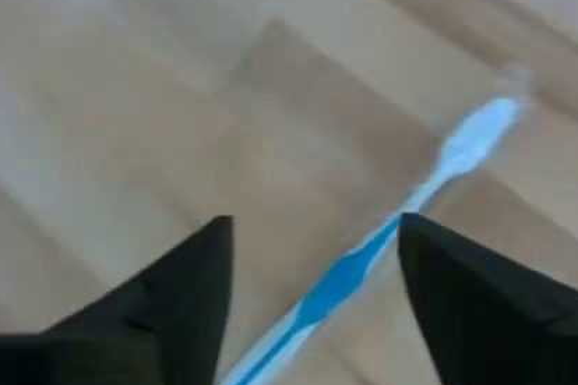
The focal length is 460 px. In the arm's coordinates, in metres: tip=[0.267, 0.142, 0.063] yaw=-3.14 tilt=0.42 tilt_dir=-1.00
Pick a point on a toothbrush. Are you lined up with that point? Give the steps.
Toothbrush: pixel (467, 148)
Spot straight below the gripper: (352, 204)
Offset right in the picture ≈ 0.043 m
Offset up in the picture ≈ 0.023 m
Picture right, in the arm's axes = (cos(yaw), sin(yaw)) = (cos(-3.14), sin(-3.14)) = (-1.000, -0.002)
Picture up, in the arm's axes = (-sin(yaw), cos(yaw)) = (0.002, -1.000)
Move = offset right × picture right + offset up × picture up = 0.043 × (-1.000, -0.002) + 0.023 × (0.002, -1.000) = (-0.043, -0.023) m
Target = tip + move = (0.267, 0.142) + (-0.043, -0.023) = (0.224, 0.119) m
Length of the move = √((-0.043)² + (-0.023)²) = 0.049 m
Lined up (within 0.02 m)? 0.049 ≥ 0.02, so no
